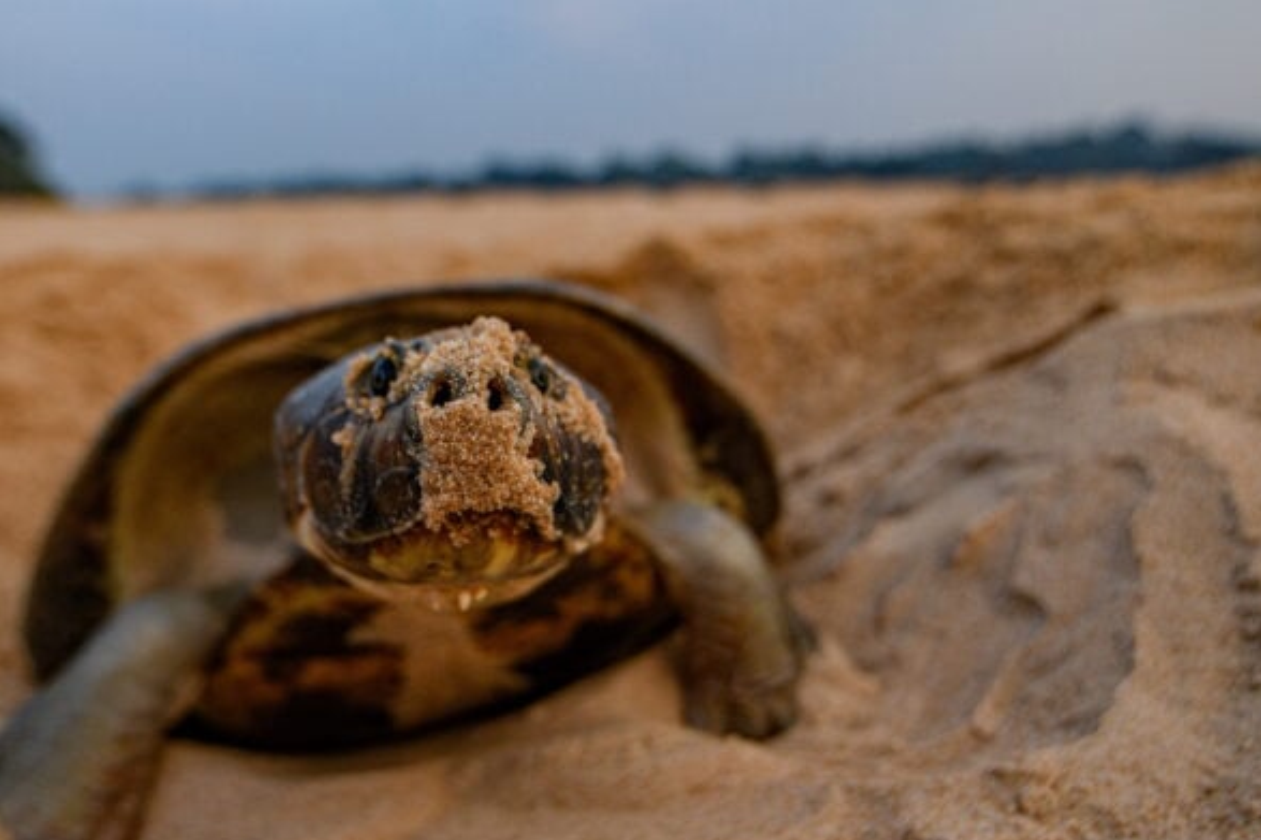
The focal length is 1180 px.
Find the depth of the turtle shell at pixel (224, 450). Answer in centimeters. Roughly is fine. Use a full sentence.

The turtle shell at pixel (224, 450) is at a depth of 77 cm.

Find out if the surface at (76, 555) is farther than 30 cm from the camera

yes

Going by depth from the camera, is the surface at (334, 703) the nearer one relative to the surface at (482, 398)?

no

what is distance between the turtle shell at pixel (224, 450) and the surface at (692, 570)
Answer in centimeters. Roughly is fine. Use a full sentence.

As the crow flies, the turtle shell at pixel (224, 450) to the surface at (692, 570) is 32 cm.

